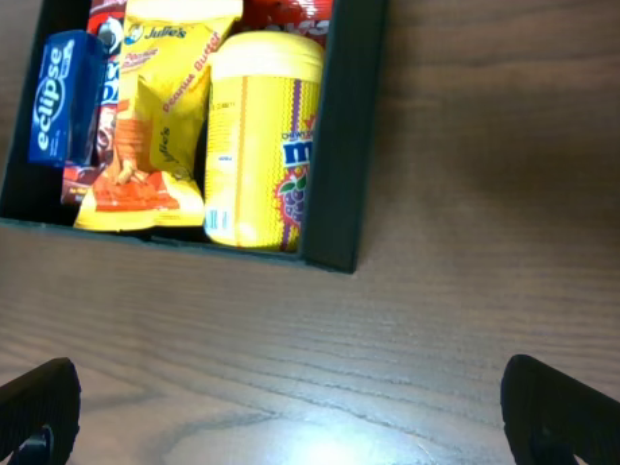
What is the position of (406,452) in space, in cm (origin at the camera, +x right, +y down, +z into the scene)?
(4.9, 11.2, 22.5)

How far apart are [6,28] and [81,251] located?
248mm

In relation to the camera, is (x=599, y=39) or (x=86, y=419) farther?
(x=86, y=419)

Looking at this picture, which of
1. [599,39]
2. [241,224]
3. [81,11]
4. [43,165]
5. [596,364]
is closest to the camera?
[241,224]

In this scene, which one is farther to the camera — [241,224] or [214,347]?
[214,347]

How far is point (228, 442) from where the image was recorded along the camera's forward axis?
0.844ft

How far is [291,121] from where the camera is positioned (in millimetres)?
183

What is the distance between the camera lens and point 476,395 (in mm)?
219

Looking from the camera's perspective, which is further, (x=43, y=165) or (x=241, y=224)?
(x=43, y=165)

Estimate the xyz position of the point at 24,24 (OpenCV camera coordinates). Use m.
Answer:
(-0.263, -0.191, 0.384)

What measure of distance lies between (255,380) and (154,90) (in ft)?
0.556

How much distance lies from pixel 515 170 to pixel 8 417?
231 mm

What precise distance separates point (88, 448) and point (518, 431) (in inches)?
11.77

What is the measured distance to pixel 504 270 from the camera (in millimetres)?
223

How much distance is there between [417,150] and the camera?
24.7cm

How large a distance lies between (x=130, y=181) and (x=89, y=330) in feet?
0.538

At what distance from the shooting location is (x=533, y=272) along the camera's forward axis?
0.219 meters

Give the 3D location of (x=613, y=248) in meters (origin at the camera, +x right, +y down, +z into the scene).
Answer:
(0.141, 0.007, 0.210)

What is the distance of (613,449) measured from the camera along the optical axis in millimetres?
66

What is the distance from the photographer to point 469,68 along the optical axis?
0.245 metres

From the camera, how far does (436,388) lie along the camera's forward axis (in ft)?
0.739

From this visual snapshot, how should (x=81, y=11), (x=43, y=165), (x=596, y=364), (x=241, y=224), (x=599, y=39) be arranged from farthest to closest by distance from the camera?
(x=81, y=11) → (x=43, y=165) → (x=599, y=39) → (x=596, y=364) → (x=241, y=224)

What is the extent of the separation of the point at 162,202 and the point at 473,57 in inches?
7.27
